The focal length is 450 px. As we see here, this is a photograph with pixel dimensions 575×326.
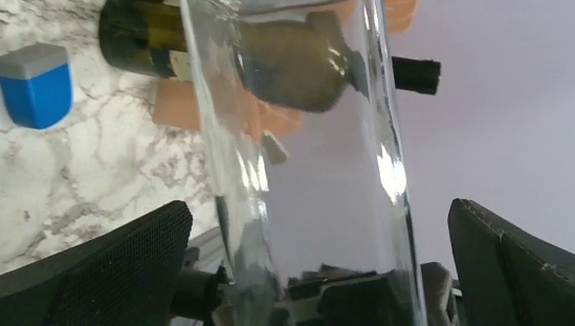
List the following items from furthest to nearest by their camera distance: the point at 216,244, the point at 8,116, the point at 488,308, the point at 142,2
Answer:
the point at 216,244 > the point at 142,2 > the point at 8,116 > the point at 488,308

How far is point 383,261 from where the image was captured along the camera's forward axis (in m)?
0.13

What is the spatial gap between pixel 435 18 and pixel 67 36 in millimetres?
668

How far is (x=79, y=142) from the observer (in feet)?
1.34

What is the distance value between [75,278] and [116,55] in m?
0.36

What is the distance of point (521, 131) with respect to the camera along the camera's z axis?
2.667ft

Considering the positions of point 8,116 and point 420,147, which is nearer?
point 8,116

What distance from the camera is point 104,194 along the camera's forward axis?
18.05 inches

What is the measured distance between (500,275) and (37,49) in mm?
335

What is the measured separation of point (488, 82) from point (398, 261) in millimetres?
789

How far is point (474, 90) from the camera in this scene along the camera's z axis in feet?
2.70

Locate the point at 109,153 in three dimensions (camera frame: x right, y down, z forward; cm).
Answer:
(-16.9, -0.9, 45.6)

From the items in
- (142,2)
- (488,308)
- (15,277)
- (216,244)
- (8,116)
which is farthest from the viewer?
(216,244)

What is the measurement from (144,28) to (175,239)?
0.984 ft

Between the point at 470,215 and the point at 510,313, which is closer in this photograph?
the point at 510,313

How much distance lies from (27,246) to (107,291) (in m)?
0.32

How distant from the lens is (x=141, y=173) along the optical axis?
52.3 centimetres

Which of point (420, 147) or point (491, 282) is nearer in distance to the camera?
point (491, 282)

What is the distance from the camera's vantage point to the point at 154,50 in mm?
395

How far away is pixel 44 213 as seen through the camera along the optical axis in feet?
1.26

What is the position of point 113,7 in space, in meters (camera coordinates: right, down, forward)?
(-0.146, -0.132, 0.399)

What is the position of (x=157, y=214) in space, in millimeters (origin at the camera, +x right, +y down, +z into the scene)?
(-35, 14, 129)

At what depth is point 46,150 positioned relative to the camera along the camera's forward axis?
1.218 ft
